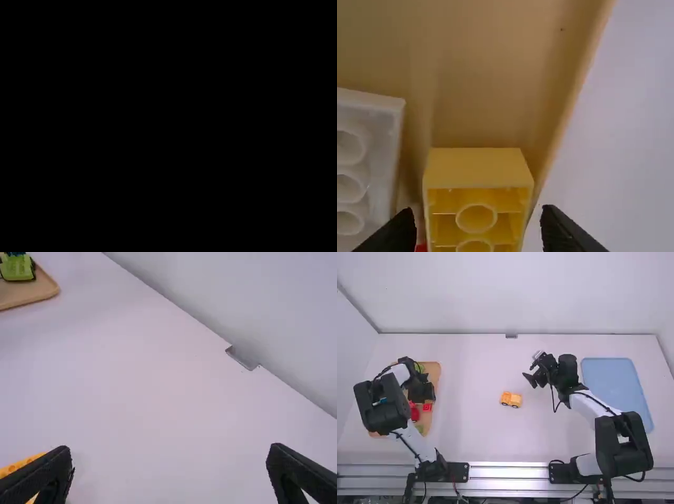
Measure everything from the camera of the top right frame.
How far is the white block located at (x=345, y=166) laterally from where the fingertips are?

44 mm left.

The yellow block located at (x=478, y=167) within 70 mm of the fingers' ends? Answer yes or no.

yes

